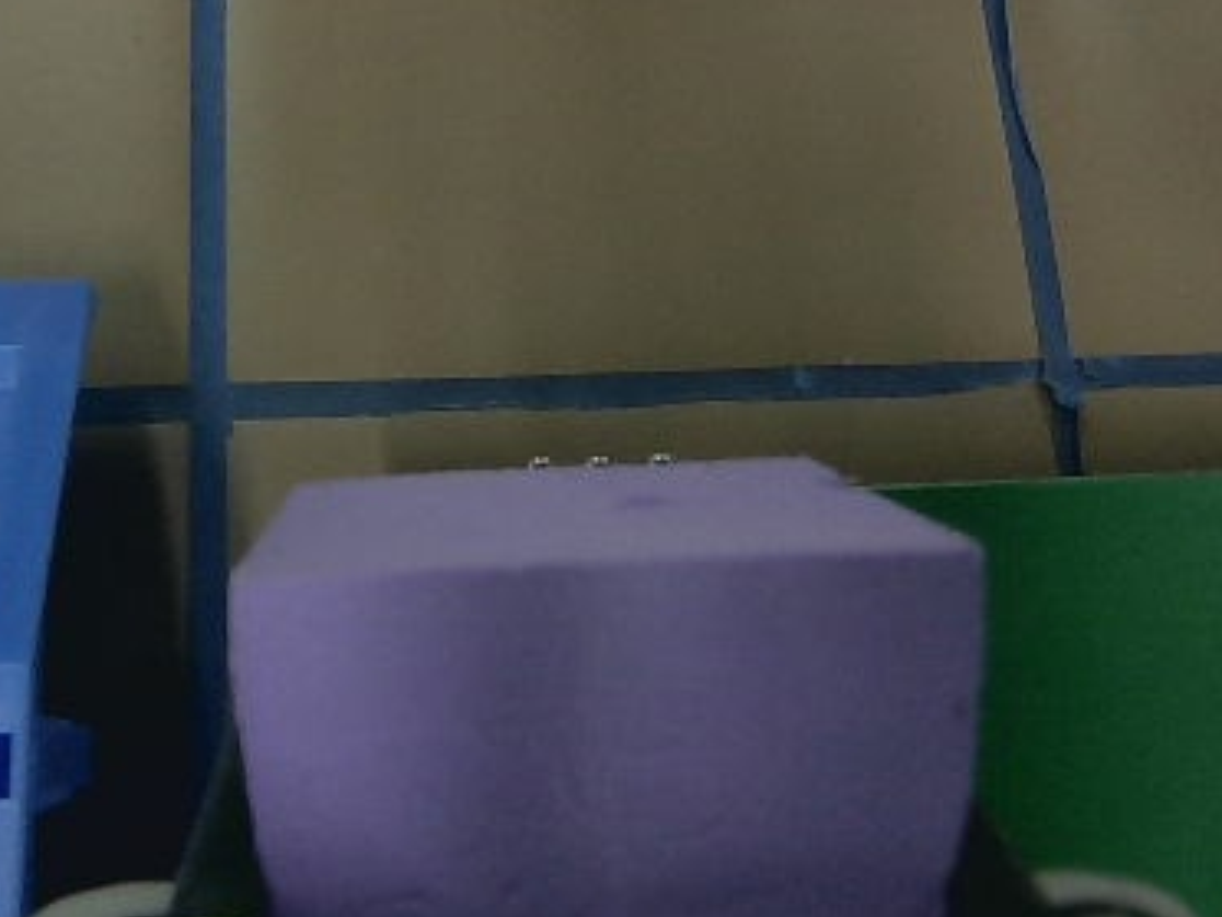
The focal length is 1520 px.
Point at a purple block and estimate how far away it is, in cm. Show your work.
Pixel: (609, 741)
Edge pixels: (244, 747), (973, 747)
Apparent span = 973 - 244 = 729 px
True span ≈ 5.9 cm
Depth = focal length * true span / apparent span = 1520 * 5.9 / 729 = 12.3 cm
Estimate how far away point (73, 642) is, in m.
0.378
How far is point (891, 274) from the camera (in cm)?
43.9
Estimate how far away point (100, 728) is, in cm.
37.2
